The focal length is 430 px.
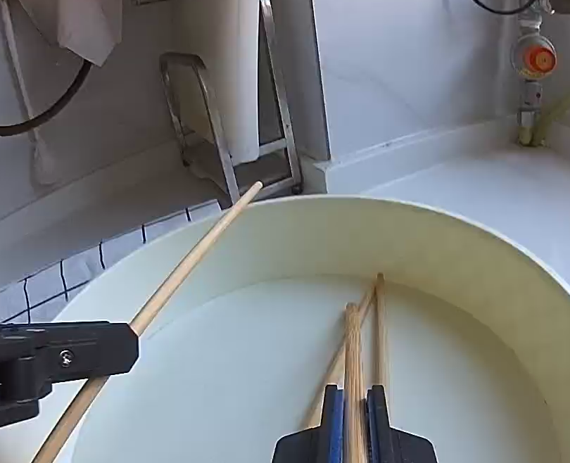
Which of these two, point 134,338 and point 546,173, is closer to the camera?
point 134,338

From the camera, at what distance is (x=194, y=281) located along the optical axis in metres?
0.288

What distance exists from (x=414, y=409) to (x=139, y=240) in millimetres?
302

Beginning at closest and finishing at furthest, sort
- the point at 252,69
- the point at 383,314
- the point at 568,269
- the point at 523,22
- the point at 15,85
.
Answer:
the point at 383,314 < the point at 568,269 < the point at 252,69 < the point at 523,22 < the point at 15,85

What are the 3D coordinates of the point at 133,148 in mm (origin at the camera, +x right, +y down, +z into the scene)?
(-217, -123, 583)

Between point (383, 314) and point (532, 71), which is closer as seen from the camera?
point (383, 314)

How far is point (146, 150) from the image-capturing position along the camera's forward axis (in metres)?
0.590

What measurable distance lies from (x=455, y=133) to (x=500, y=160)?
65 mm

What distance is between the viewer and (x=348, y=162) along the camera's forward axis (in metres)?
0.425

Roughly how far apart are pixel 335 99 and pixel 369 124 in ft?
0.162

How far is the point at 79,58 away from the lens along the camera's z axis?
1.607ft

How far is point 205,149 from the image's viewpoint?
57.9cm

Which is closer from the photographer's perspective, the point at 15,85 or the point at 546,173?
the point at 546,173

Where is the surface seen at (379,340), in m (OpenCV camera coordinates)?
(0.052, 0.060, 0.229)

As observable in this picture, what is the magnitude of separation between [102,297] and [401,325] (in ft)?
0.600

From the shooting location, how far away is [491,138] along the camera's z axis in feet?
1.627

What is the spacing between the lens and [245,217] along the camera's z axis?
283 millimetres

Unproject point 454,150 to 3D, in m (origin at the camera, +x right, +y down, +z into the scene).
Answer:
(0.196, -0.101, 0.478)

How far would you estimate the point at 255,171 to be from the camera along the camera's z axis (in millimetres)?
447

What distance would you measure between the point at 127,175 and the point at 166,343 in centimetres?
38.2

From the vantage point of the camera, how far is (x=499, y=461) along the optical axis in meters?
0.158

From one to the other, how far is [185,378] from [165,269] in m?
0.072

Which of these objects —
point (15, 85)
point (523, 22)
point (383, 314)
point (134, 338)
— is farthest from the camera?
point (15, 85)
